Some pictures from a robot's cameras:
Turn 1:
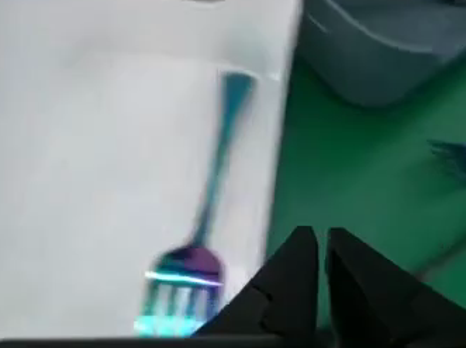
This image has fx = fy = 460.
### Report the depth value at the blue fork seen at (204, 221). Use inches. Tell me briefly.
Around 9.4 inches.

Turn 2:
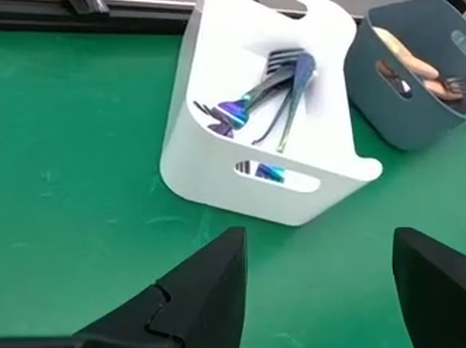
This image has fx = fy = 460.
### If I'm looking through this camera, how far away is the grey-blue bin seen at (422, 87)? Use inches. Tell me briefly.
15.5 inches, roughly.

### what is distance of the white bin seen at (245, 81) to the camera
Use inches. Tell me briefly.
The depth is 15.1 inches.

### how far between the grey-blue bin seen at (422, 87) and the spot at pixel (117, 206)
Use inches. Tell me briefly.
About 11.0 inches, straight-line.

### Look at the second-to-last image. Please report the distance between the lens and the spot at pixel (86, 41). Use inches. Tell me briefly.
It's roughly 10.2 inches from the lens.

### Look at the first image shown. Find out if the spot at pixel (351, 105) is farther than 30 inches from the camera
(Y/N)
N

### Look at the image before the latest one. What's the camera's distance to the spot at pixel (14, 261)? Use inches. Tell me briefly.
It's about 9.0 inches away.

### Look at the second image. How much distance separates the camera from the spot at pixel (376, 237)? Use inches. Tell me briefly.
14.9 inches, roughly.

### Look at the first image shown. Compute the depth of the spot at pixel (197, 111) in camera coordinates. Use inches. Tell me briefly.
Depth: 10.2 inches.

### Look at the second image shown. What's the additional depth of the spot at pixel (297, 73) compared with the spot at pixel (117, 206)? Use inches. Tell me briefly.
About 4.4 inches.

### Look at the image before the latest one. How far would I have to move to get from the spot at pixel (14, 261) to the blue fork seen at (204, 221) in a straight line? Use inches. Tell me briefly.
Close to 3.6 inches.

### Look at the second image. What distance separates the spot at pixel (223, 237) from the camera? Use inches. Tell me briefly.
It's 3.9 inches away.

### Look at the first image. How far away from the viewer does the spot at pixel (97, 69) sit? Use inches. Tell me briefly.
That's 10.5 inches.

